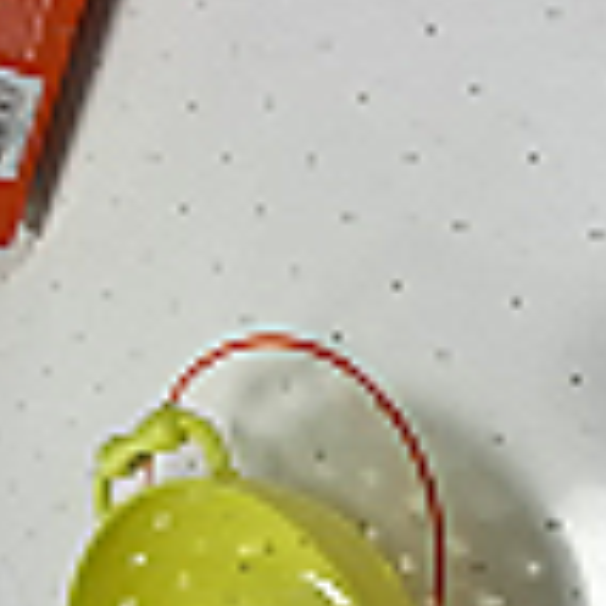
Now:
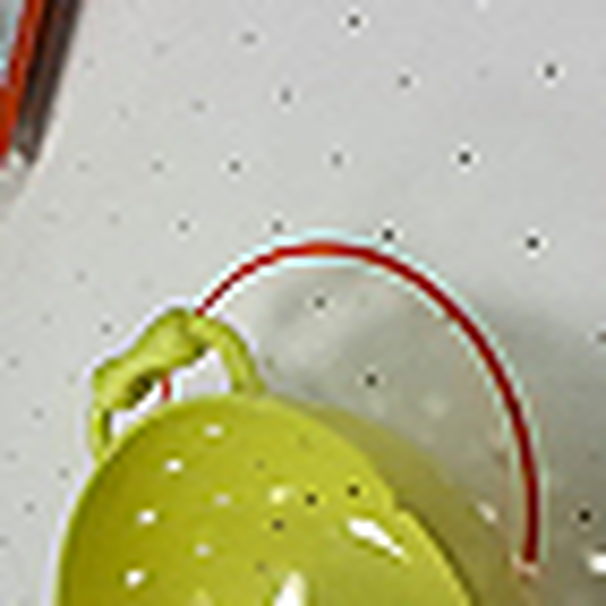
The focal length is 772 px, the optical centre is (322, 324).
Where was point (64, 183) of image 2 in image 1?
[65, 256]
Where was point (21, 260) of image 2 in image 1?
[25, 319]
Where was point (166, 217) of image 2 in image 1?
[155, 299]
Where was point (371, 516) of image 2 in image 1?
[314, 567]
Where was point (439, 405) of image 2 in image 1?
[373, 476]
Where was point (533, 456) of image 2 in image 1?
[442, 523]
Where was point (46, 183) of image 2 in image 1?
[50, 254]
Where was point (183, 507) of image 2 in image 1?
[168, 555]
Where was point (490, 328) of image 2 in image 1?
[413, 419]
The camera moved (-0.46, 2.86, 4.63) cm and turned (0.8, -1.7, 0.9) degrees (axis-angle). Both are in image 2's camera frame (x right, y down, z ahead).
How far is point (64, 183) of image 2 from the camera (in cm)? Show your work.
Match in image 1: (65, 256)
Lens distortion: small
Without the rotation = (65, 256) rotated by (-0.8, 1.7, -0.9) degrees = (90, 271)
Shift in y = 271 - 183 = 88 px
Pixels from centre = 271 - 324 = -53 px
Depth = (focal length × move down - pixels from centre × move ahead) / shift = (772 × 2.86 - (-53) × 4.63) / 88 = (2207.92 - (-245.39)) / 88 = 2453.31 / 88 = 27.9 cm
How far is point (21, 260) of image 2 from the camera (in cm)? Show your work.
Match in image 1: (25, 319)
Lens distortion: small
Without the rotation = (25, 319) rotated by (-0.8, 1.7, -0.9) degrees = (51, 334)
Shift in y = 334 - 260 = 74 px
Pixels from centre = 334 - 324 = 10 px
Depth = (focal length × move down - pixels from centre × move ahead) / shift = (772 × 2.86 - 10 × 4.63) / 74 = (2207.92 - 46.3) / 74 = 2161.62 / 74 = 29.2 cm
